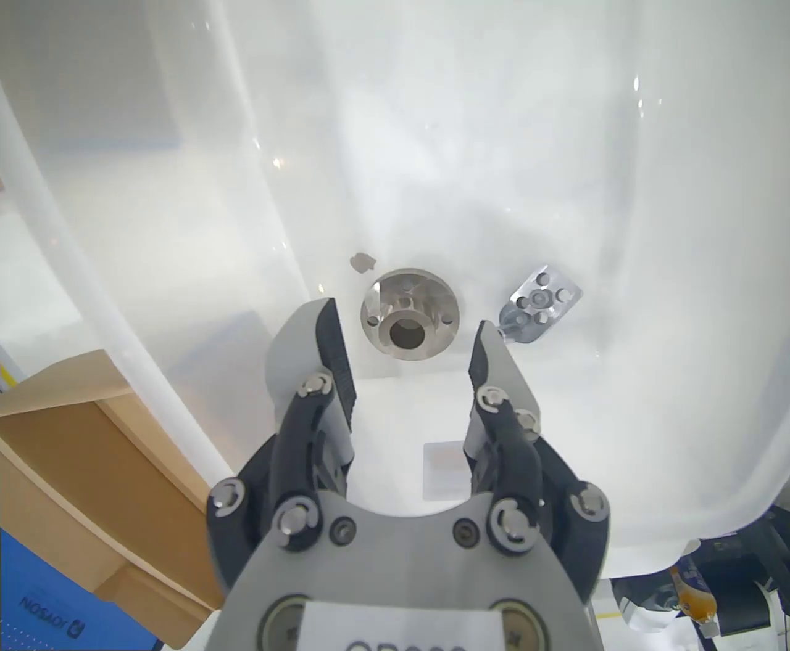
1. Does the round metal flange at pixel (410, 315) have a width larger than 11 cm? Yes or no?
No
